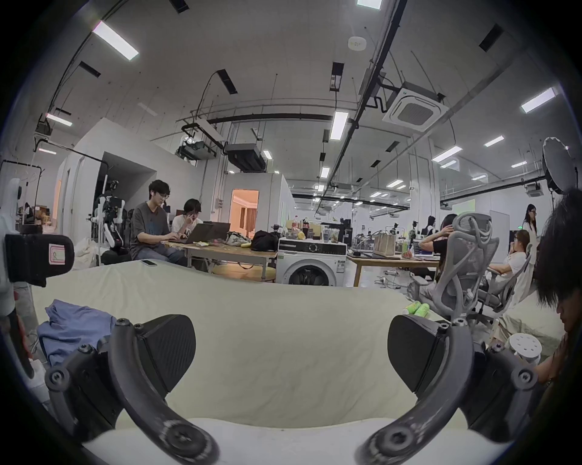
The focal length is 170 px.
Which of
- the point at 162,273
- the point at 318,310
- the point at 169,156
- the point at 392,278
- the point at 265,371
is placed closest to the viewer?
the point at 265,371

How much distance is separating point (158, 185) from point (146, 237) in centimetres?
55.2

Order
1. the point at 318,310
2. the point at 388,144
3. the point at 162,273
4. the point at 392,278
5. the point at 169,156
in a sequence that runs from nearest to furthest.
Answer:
the point at 318,310
the point at 162,273
the point at 392,278
the point at 169,156
the point at 388,144

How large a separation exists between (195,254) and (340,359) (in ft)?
4.962

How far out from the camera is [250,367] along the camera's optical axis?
34.0 cm

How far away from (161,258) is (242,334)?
1283mm

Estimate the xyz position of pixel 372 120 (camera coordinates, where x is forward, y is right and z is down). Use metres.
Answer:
(4.646, 2.804, -3.852)

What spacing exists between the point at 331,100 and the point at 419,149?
13.031 feet

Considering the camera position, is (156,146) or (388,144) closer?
(156,146)

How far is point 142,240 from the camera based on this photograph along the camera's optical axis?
123.4 centimetres

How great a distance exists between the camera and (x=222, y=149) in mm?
5336

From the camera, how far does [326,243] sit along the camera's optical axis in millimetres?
1433

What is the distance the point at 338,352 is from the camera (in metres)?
0.423

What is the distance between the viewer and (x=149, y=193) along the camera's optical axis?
1.380 meters

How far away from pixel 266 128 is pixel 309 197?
3.400 m

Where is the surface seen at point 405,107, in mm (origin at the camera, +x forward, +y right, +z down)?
(2085, 2041, -2242)

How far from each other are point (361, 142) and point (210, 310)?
731.7 cm

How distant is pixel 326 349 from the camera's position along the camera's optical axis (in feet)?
1.449

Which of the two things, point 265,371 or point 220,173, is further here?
point 220,173

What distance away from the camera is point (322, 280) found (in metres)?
1.460

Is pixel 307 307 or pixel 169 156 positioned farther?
pixel 169 156

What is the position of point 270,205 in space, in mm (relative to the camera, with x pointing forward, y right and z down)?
(6463, -774, -1035)

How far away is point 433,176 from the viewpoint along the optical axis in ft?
15.963
